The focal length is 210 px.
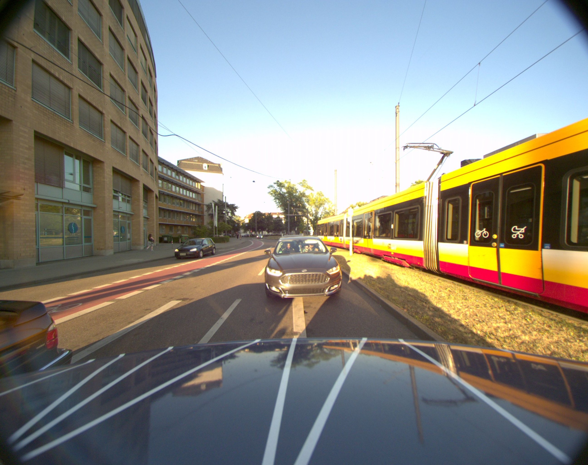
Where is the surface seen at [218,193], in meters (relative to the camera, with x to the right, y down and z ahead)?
(-23.69, -12.54, 63.42)

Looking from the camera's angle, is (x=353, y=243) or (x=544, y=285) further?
(x=353, y=243)

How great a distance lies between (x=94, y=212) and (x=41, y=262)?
182 inches

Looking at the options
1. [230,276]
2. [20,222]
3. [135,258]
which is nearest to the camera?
[230,276]

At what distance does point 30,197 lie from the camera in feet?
33.0

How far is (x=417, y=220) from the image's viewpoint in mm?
7309

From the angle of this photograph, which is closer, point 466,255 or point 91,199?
point 466,255

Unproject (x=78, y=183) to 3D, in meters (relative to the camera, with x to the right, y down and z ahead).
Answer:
(-15.56, -3.68, 14.83)

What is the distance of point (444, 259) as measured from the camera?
6.02 meters

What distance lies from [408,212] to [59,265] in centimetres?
1759

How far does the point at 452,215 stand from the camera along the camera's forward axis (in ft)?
20.3

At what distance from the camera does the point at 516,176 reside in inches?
161

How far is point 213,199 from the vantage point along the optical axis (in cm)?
6301

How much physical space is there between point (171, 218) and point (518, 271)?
51.2 m

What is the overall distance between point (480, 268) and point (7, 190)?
18.2 meters

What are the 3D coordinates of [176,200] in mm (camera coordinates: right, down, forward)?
(-26637, -7707, 46221)

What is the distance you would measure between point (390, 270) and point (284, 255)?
483cm

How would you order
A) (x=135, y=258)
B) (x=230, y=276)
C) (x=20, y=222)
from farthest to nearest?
(x=135, y=258) → (x=20, y=222) → (x=230, y=276)

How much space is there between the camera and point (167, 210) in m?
43.1

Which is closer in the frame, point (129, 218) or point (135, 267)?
point (135, 267)

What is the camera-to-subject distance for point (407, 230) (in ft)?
36.9

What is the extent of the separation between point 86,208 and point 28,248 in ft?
16.5

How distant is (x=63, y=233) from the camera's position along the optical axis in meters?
12.4
